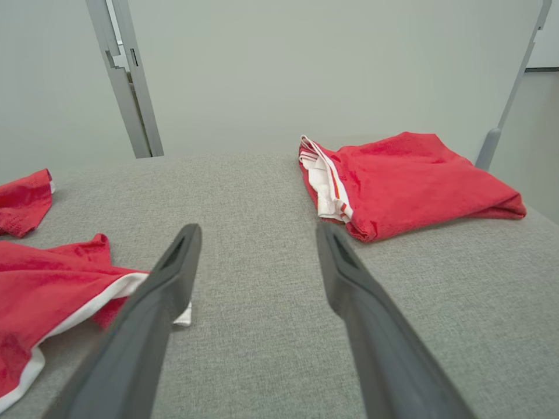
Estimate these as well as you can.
Measured from the camera, the farther of the point at column 14, row 99 and the point at column 78, row 327 is the point at column 14, row 99.
The distance between the lens and the point at column 100, row 198 is thirty-two centimetres.
From the look of it, the point at column 66, row 187 is thirty-four centimetres from the camera.
From the point at column 498, row 251 to the point at column 430, row 284 it is eight centimetres.
Straight-line distance, the point at column 66, row 187 to the point at column 100, row 198: seven centimetres.
Of the point at column 430, row 284 and the point at column 175, row 111, nearest the camera position is the point at column 430, row 284.
